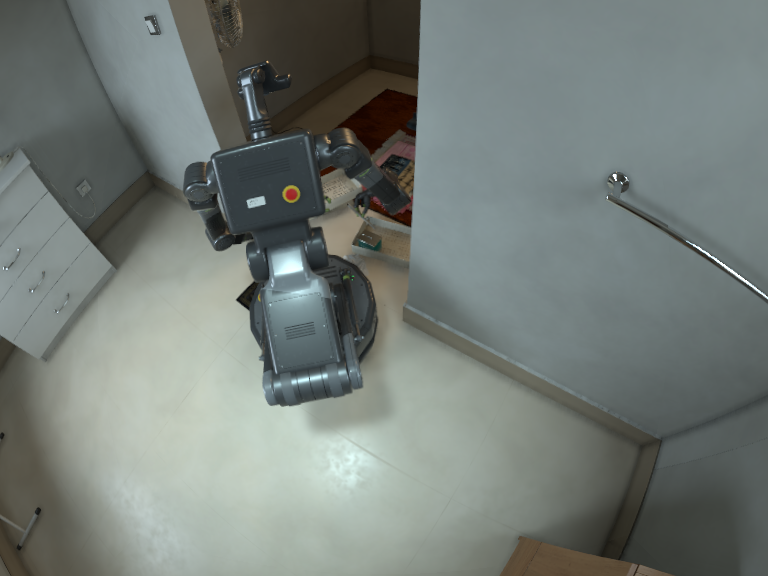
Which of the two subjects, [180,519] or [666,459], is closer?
[666,459]

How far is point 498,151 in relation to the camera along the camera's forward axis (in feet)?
2.38

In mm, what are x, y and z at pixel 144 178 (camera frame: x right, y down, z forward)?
(-1713, -783, 2137)

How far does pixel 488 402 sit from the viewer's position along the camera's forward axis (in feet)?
4.71

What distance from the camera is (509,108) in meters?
0.63

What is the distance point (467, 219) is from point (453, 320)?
1.837ft

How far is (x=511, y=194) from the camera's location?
0.80m

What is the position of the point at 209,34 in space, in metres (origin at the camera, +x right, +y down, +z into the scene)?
(-0.636, -0.924, 0.997)

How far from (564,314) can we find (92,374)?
221.8 cm

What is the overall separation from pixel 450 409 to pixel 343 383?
626 mm

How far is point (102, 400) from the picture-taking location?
56.22 inches

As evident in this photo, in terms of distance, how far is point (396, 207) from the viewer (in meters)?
1.26

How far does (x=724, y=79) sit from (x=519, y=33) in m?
0.36

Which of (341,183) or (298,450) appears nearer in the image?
(298,450)

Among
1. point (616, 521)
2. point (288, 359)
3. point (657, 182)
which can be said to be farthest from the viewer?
point (616, 521)

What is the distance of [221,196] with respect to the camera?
2.994 feet

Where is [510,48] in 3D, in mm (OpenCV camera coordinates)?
(226, -428, 526)

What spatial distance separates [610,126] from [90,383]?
2349 millimetres

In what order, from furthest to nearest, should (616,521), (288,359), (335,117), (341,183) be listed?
(335,117)
(341,183)
(616,521)
(288,359)

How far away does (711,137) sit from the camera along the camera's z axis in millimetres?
406

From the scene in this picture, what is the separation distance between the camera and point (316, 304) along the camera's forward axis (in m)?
1.04

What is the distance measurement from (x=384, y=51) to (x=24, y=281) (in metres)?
3.22

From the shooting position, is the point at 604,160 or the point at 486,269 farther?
the point at 486,269
